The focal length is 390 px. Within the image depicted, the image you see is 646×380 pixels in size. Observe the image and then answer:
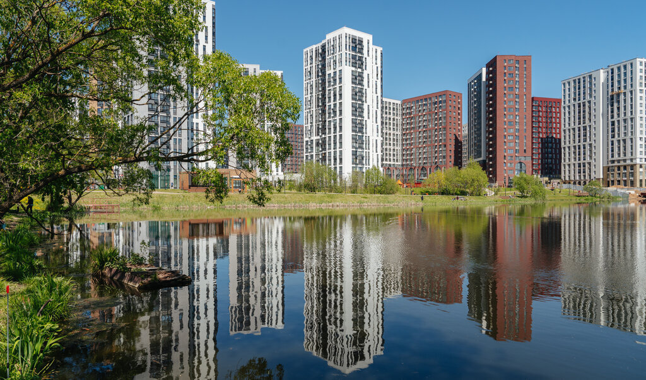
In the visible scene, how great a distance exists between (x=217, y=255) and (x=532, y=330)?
897 inches

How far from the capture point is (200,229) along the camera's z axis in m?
48.8

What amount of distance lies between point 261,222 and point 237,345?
46.4 metres

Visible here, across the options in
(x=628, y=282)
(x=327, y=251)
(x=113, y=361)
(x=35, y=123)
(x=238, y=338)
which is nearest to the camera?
(x=113, y=361)

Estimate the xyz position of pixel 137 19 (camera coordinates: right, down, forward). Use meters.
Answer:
(-7.46, -6.87, 15.48)

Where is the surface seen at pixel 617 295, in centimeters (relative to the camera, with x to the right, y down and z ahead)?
(1510, 540, 1973)

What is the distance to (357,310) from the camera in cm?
1769

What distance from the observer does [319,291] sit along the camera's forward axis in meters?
20.9

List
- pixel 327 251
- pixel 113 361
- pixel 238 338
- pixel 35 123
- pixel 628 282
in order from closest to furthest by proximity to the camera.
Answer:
pixel 113 361 → pixel 238 338 → pixel 35 123 → pixel 628 282 → pixel 327 251

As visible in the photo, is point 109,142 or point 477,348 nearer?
point 477,348

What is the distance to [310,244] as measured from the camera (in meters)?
37.6

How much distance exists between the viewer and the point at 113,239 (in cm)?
3812

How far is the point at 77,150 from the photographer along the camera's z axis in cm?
2142

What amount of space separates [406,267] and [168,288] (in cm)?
1546

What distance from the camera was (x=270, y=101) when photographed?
21.1m

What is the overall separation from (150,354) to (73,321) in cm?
502

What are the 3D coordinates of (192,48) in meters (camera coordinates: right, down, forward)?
(-6.71, -7.25, 19.77)

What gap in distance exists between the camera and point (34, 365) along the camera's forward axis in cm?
1065

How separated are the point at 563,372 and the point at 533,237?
34.8 metres

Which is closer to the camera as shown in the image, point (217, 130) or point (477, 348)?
point (477, 348)

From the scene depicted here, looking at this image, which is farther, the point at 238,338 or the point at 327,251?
the point at 327,251

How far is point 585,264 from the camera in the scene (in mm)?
27219

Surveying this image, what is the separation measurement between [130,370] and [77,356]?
2.17 m
